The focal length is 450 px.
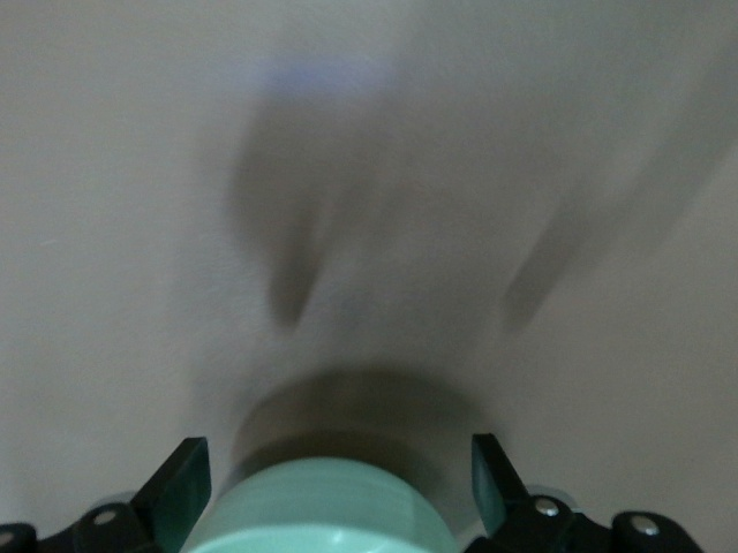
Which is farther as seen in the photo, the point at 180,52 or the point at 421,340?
the point at 421,340

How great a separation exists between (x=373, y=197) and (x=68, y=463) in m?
0.200

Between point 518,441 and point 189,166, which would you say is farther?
point 518,441

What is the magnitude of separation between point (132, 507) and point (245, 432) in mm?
92

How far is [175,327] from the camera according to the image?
179mm

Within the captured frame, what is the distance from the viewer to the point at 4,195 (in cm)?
15.5

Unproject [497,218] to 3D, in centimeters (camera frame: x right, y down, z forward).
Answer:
(4.4, -2.1, 15.8)

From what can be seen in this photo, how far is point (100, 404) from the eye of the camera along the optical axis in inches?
7.80

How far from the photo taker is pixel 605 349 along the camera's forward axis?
0.183 meters

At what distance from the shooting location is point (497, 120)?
0.468ft

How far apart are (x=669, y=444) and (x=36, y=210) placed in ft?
0.929

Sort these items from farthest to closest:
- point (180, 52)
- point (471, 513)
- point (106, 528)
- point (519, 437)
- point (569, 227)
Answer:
point (471, 513) → point (519, 437) → point (569, 227) → point (180, 52) → point (106, 528)

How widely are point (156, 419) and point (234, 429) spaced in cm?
3.6

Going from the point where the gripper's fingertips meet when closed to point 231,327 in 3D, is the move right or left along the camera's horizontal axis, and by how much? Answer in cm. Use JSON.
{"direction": "left", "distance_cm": 4.6}

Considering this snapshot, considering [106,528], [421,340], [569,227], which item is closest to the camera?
[106,528]

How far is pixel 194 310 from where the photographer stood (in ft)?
0.576

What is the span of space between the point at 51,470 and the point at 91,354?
0.082 metres

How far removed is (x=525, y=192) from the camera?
6.04 inches

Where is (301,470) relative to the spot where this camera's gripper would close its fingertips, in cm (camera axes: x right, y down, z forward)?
(-1.7, 1.8, 1.5)

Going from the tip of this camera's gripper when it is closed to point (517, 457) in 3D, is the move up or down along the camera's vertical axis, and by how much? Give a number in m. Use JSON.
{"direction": "down", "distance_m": 0.026}

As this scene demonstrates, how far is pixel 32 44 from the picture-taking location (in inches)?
5.27

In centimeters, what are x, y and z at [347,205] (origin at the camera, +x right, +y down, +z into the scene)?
(-0.8, -2.5, 15.6)

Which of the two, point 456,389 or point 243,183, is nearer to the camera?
point 243,183

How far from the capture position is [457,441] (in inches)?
8.09

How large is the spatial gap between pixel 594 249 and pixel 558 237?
15 millimetres

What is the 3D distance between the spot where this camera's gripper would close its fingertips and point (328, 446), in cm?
4.7

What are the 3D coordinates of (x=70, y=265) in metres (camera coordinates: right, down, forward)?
(-0.114, -0.005, 0.167)
